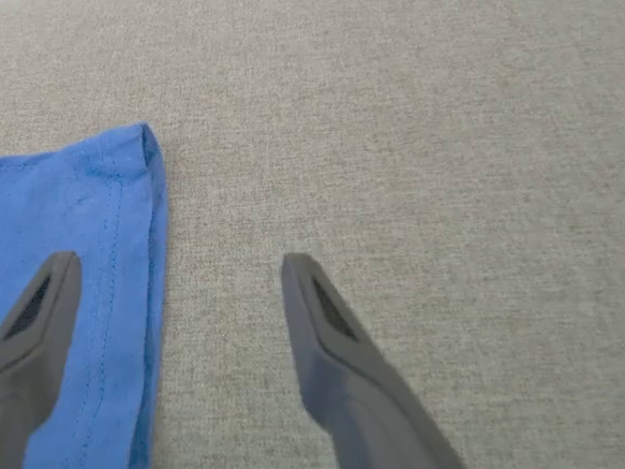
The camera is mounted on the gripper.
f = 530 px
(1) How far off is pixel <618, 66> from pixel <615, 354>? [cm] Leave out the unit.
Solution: 13.4
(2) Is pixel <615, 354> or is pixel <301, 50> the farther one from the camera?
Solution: pixel <301, 50>
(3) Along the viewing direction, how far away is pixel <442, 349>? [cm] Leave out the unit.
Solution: 16.4
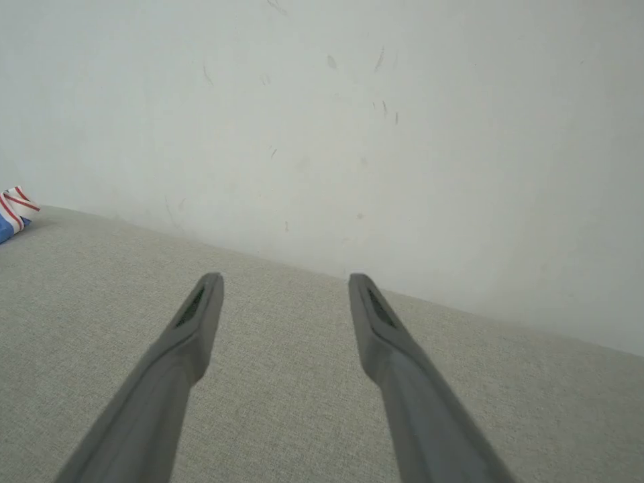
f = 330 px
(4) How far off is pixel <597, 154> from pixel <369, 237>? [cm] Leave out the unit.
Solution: 29.9
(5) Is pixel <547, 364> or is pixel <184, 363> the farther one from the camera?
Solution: pixel <547, 364>
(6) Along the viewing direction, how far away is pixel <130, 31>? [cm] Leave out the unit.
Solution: 50.8
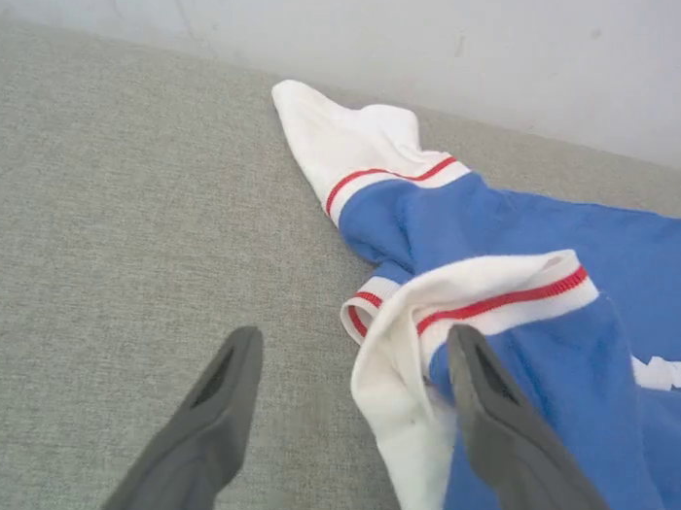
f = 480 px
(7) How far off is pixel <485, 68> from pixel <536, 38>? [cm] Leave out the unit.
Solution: 5.5
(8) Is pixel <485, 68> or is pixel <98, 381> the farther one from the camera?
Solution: pixel <485, 68>
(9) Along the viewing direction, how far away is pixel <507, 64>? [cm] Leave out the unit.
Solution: 49.0
